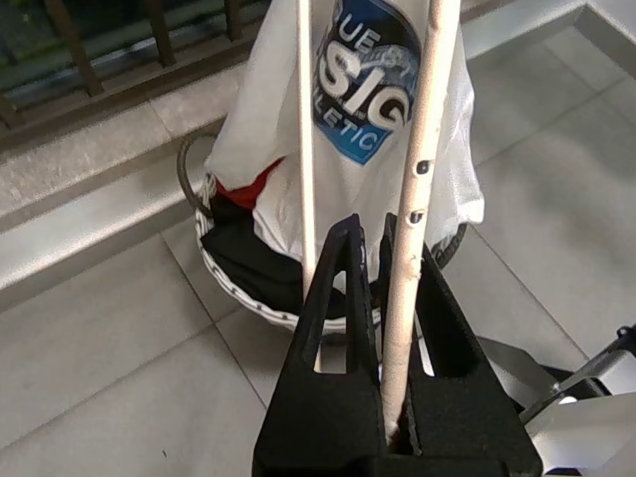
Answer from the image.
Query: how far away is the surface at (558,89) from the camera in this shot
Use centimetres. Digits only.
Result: 129.3
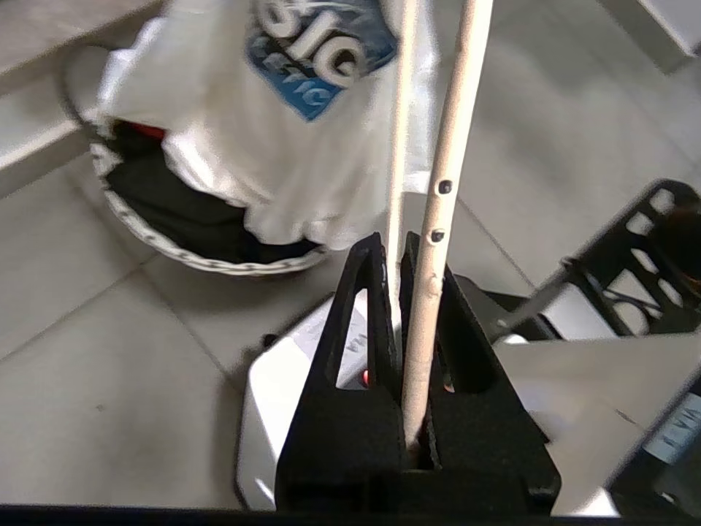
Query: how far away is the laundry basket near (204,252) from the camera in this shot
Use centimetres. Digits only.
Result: 58.8
